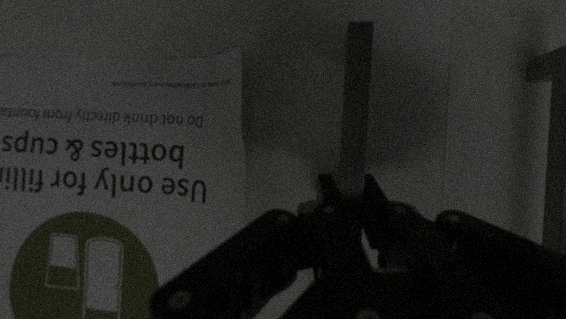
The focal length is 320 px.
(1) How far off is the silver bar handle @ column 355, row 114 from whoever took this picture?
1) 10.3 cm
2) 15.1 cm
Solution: 2
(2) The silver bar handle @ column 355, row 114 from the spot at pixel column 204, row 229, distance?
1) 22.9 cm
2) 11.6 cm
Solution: 2
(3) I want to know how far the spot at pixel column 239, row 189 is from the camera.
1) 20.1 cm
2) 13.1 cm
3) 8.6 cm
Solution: 1
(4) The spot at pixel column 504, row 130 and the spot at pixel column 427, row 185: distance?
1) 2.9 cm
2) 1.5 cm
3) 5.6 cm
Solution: 3
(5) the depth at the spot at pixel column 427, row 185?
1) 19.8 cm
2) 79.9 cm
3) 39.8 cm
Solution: 1
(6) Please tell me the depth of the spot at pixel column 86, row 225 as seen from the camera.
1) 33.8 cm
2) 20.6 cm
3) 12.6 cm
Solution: 2
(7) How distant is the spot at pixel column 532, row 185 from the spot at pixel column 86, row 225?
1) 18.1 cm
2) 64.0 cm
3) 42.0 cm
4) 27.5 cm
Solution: 4
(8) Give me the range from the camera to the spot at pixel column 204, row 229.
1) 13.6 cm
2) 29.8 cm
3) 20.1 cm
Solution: 3
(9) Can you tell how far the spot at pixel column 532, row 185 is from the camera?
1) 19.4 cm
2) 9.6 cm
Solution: 1
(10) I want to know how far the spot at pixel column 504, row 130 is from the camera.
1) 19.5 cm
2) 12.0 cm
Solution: 1
